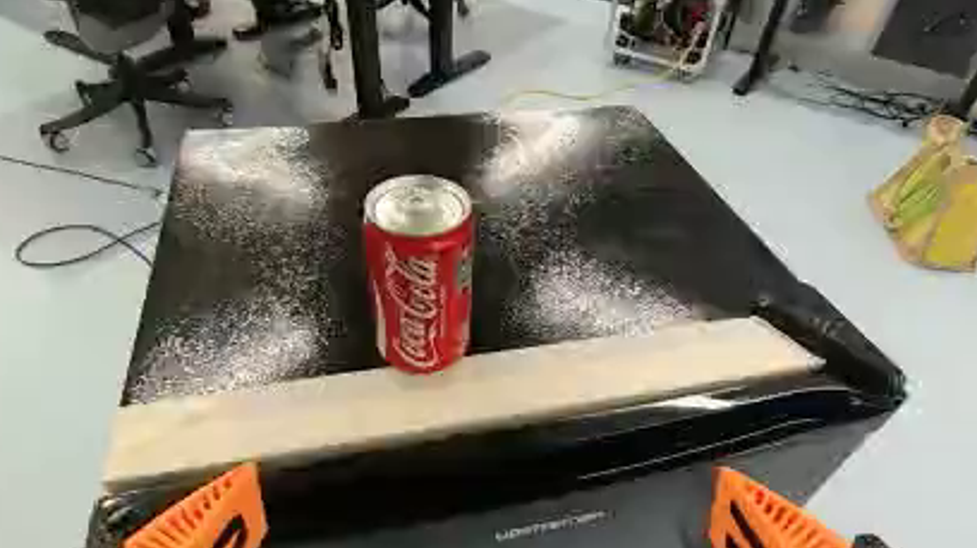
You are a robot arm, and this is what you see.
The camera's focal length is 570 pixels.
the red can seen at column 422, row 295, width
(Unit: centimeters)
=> 5.3 centimeters
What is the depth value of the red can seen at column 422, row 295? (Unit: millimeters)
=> 302 millimeters
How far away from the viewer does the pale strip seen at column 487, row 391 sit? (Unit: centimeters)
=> 34.3 centimeters
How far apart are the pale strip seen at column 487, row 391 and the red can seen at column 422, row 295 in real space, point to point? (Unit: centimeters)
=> 7.5 centimeters
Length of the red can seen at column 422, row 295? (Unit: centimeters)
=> 11.2 centimeters
